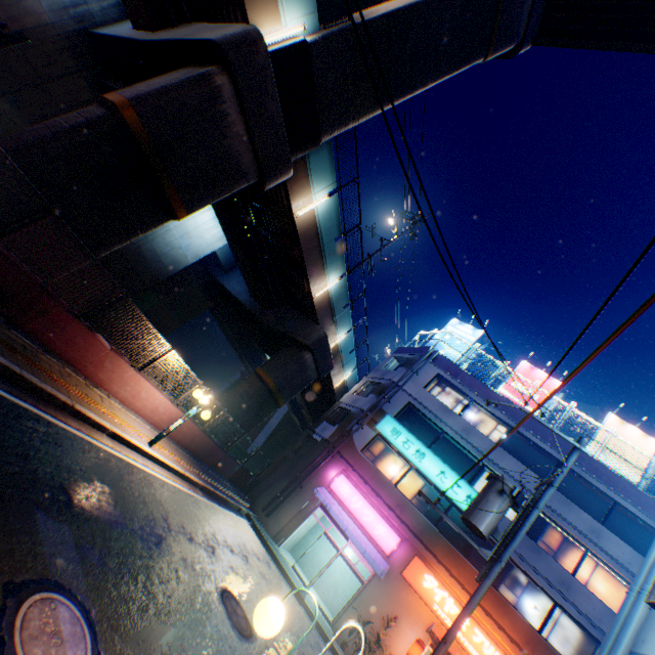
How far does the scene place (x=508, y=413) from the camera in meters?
20.3

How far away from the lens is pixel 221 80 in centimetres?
907

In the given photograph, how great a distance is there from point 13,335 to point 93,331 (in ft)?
5.94

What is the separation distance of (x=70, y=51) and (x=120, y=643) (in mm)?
19417

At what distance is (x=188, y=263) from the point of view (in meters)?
21.7

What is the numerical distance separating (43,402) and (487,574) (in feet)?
36.4

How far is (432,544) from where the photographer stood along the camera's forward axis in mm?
16641

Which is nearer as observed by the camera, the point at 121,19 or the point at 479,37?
the point at 121,19

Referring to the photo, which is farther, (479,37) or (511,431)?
(479,37)

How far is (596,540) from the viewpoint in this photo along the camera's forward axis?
1591cm

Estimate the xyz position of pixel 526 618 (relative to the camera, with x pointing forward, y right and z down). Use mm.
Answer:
(14992, 9112, 13329)

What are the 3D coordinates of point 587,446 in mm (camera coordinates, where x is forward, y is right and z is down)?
(20219, 16080, 7361)

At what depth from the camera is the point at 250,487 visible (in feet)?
67.3

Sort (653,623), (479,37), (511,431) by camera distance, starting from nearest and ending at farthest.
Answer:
(511,431), (653,623), (479,37)

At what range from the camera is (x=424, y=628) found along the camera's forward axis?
589 inches

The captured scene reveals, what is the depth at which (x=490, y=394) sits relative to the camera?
21219 mm

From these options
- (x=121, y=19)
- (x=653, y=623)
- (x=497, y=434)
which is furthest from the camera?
(x=497, y=434)

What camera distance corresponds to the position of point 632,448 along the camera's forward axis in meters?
18.4

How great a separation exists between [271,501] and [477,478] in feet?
38.8

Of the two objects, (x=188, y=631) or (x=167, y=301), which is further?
(x=167, y=301)

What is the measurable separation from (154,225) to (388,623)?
741 inches

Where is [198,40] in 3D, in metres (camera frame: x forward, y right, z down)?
(8.92, -3.53, -7.82)

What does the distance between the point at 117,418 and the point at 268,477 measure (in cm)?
1444
